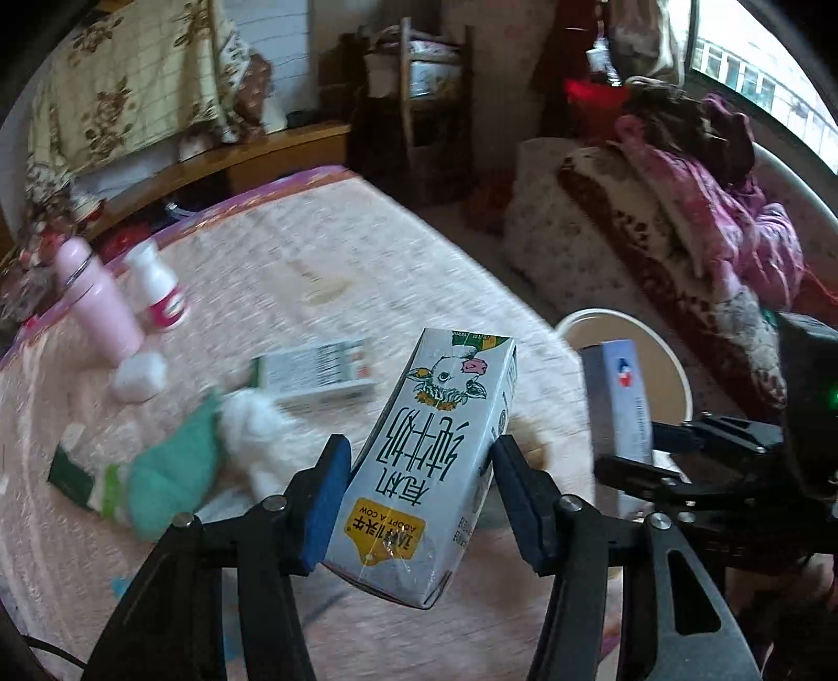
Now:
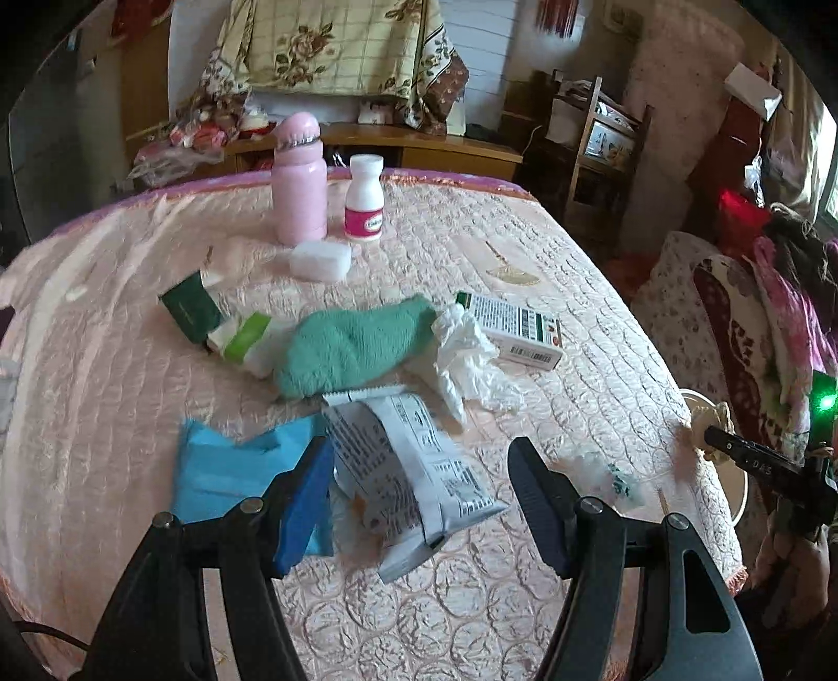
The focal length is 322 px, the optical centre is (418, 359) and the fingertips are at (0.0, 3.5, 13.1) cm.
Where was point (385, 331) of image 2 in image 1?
[187, 452]
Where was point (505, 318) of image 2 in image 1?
[303, 369]
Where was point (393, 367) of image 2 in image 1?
[213, 480]
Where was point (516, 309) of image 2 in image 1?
[315, 351]
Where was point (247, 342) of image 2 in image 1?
[113, 496]
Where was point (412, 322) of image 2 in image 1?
[206, 431]
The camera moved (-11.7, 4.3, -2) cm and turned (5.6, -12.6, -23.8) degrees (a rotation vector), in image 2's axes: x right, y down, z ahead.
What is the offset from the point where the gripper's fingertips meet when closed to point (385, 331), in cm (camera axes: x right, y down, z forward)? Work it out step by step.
In image 1: (187, 452)
Lens distortion: too large to triangulate
Estimated depth ~ 23.1 cm
Right of the camera = (x - centre x) * depth / focal length = (385 - 418) * 23.1 / 322 = -2.4 cm
Down from the camera = (y - centre y) * depth / focal length = (331 - 359) * 23.1 / 322 = -2.0 cm
From the fingertips = (right, down, depth) - fingertips = (-2.4, -2.0, 23.1) - (0.0, 3.5, 13.1) = (-2.4, -5.5, 10.0) cm
Would the fingertips close on that exact spot? no
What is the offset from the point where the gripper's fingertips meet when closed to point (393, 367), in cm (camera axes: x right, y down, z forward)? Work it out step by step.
In image 1: (213, 480)
Lens distortion: too large to triangulate
Estimated depth ~ 24.2 cm
Right of the camera = (x - centre x) * depth / focal length = (393 - 418) * 24.2 / 322 = -1.9 cm
Down from the camera = (y - centre y) * depth / focal length = (367 - 359) * 24.2 / 322 = 0.6 cm
From the fingertips = (right, down, depth) - fingertips = (-1.9, 0.6, 24.2) - (0.0, 3.5, 13.1) = (-1.9, -2.9, 11.1) cm
Would the fingertips close on that exact spot? no
